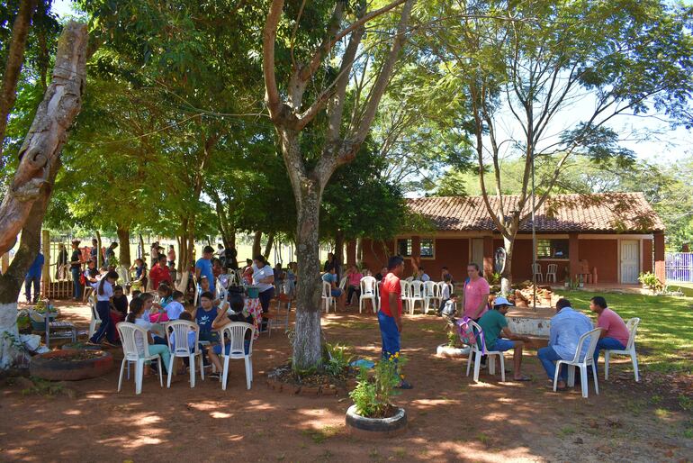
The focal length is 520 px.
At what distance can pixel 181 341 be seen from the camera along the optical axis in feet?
21.3

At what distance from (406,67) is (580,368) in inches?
421

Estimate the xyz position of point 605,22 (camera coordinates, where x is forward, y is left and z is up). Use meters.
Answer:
(12.41, -6.15, 4.95)

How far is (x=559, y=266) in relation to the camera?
23781 millimetres

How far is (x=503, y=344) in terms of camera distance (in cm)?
679

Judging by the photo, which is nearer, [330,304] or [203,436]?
[203,436]

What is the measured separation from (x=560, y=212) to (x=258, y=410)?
21.7 metres

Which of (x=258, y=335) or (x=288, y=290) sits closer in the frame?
(x=258, y=335)

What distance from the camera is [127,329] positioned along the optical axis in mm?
6227

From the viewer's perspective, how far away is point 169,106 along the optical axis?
34.5 feet

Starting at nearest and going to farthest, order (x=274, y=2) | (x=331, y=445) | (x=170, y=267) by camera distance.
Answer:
(x=331, y=445)
(x=274, y=2)
(x=170, y=267)

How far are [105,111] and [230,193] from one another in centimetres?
409

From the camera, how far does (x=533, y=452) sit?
15.0 feet

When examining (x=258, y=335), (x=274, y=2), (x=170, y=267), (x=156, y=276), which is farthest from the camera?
(x=170, y=267)

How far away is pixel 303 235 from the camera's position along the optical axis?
21.4 ft

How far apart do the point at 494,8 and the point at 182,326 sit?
9309 millimetres

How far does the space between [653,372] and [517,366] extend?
2.17 m

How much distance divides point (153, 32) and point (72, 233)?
89.2 feet

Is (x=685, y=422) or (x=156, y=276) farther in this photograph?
(x=156, y=276)

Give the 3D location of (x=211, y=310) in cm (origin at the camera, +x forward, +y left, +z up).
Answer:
(712, 185, -107)

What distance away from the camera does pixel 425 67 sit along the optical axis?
43.3ft

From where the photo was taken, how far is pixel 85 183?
38.2 ft

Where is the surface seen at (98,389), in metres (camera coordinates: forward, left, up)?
(6.33, 3.00, -1.91)
